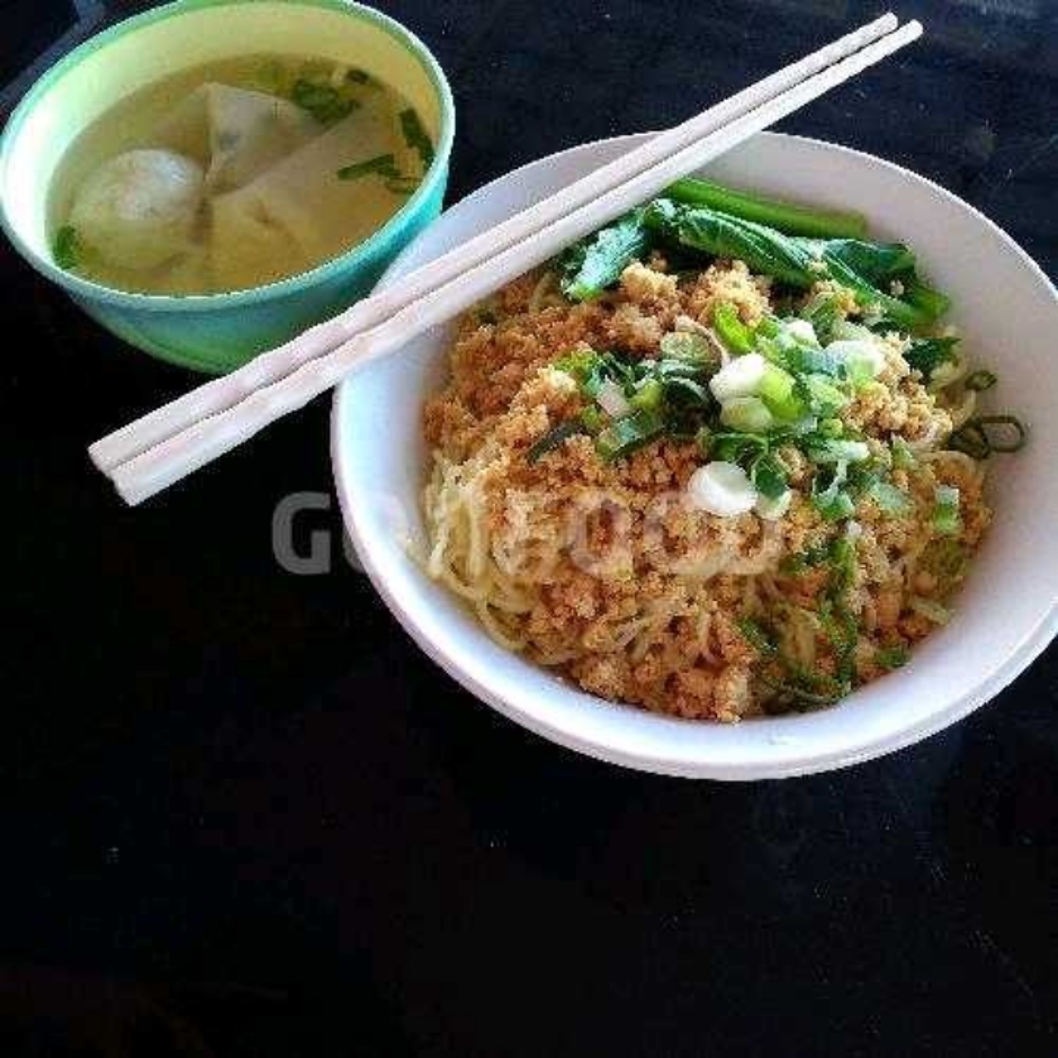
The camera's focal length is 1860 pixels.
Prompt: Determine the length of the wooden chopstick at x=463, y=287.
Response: About 22.3 centimetres

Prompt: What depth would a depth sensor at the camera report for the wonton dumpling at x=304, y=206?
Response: About 50.0 centimetres

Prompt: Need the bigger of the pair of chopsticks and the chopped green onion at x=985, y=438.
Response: The pair of chopsticks

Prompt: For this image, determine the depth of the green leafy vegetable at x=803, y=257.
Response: About 47.6 centimetres

